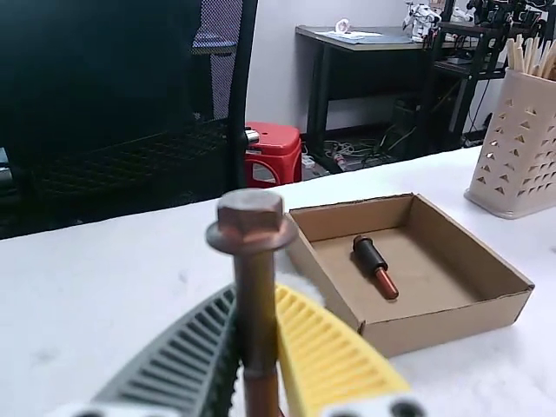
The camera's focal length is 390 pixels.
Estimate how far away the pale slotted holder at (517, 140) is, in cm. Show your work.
Actual size ≈ 15.9 cm
Opposite edges: (504, 217), (550, 80)
Size in pixels = √((550 − 504)² + (217 − 80)²) = 145 px
Distance from the camera = focal length × actual size ÷ size in pixels = 390 × 15.9 ÷ 145 = 42.8 cm
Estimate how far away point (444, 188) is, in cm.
53.8
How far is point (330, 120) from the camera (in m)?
2.446
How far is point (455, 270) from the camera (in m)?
0.375
